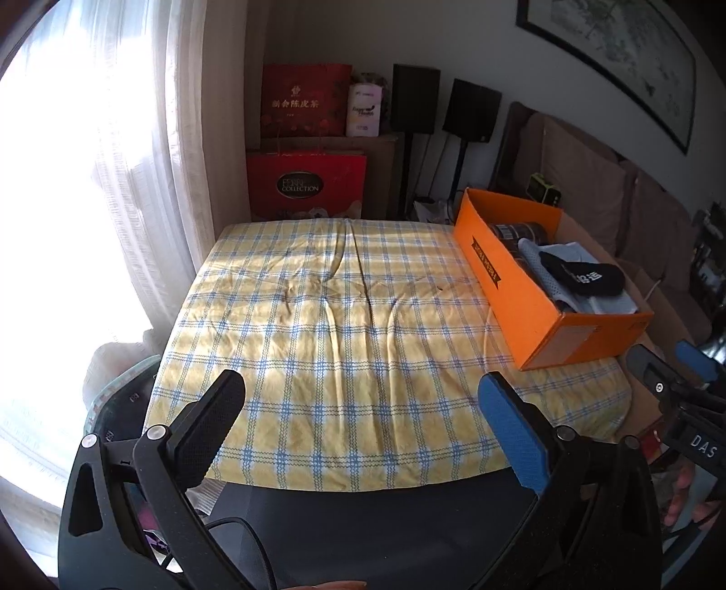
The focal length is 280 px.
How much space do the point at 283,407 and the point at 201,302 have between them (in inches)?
7.18

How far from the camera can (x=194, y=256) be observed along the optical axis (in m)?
0.411

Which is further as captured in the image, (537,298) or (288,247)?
(288,247)

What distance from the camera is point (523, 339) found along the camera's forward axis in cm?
26.6

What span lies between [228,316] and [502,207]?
46.8 cm

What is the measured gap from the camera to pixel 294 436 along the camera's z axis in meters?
0.207

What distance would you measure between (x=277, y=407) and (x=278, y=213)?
1.900ft

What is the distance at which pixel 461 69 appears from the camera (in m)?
0.781

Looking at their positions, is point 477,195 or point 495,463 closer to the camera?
point 495,463

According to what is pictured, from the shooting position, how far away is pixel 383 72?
807 millimetres

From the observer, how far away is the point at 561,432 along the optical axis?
60 mm

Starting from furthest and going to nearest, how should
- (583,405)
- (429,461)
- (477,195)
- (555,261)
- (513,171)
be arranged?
(513,171) → (477,195) → (555,261) → (583,405) → (429,461)

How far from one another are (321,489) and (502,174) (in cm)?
123.6

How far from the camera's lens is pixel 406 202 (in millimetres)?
1024

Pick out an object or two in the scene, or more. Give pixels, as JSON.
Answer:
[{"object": "bright curtained window", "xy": [91, 182]}]

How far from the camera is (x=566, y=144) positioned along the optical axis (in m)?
0.742

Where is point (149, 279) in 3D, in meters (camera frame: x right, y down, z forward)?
(-0.366, -0.023, 0.384)

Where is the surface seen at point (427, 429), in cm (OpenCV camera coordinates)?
(5.9, 12.1, 22.1)
